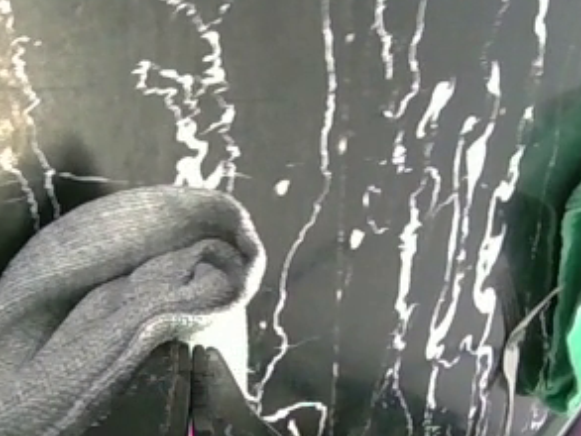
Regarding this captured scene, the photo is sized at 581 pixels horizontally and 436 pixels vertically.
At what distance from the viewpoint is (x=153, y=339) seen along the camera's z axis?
0.126m

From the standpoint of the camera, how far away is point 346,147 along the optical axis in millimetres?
223

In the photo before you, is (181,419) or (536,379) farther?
(536,379)

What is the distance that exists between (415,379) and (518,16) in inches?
5.70

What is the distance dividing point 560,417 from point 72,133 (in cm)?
51.0

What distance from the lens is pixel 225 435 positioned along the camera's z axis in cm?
9.2

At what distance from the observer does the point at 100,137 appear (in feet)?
0.485

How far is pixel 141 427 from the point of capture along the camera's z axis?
9.4 cm

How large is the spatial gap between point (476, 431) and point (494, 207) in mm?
145

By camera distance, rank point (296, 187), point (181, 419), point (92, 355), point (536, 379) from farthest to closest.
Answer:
1. point (536, 379)
2. point (296, 187)
3. point (92, 355)
4. point (181, 419)

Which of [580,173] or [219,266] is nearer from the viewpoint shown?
[219,266]

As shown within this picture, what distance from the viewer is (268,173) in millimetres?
196

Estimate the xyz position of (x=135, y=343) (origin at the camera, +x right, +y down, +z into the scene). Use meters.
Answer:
(-0.025, 0.021, 0.124)

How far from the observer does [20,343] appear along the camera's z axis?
0.433 feet

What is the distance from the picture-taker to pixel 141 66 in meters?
0.152

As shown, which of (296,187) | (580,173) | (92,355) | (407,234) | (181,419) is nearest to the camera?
(181,419)

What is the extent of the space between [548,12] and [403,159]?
107mm

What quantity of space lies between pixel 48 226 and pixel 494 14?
0.192 metres

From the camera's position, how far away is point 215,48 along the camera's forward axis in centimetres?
16.7

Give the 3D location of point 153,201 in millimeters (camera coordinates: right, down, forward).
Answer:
(-26, -3, 143)

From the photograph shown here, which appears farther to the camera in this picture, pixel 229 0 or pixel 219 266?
pixel 229 0

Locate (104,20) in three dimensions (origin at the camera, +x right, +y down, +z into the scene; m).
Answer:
(-0.034, -0.036, 0.141)

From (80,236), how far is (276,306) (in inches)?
3.56
